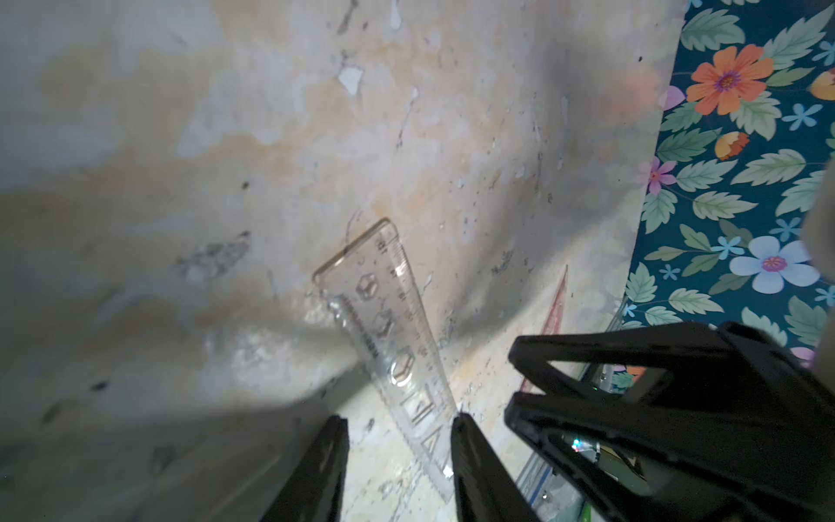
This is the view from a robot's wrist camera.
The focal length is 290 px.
in-plane offset from the gripper's centerline to the ruler: left: 0.5 inches; up: 1.6 inches
forward gap from fingertips along the gripper's axis to the ruler: 0.8 inches
